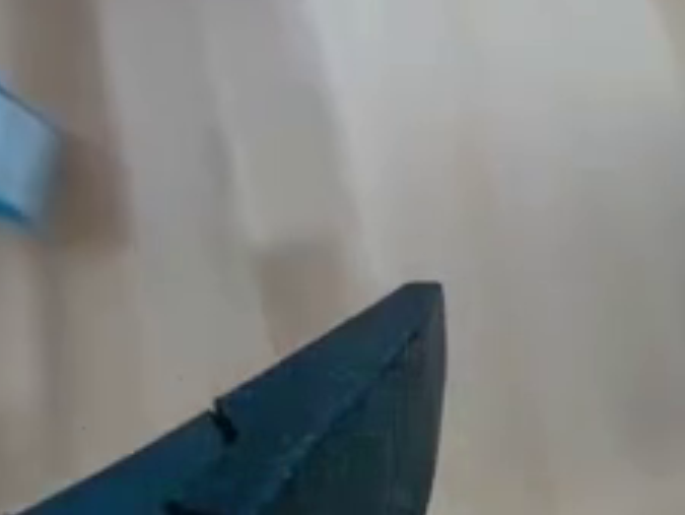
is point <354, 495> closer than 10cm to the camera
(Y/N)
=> Y
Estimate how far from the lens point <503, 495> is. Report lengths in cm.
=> 22.9cm
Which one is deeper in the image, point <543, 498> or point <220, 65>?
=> point <220, 65>
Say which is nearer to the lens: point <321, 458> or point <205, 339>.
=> point <321, 458>
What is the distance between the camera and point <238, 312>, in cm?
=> 41.6cm
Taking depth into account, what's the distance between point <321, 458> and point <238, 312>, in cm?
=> 34.2cm
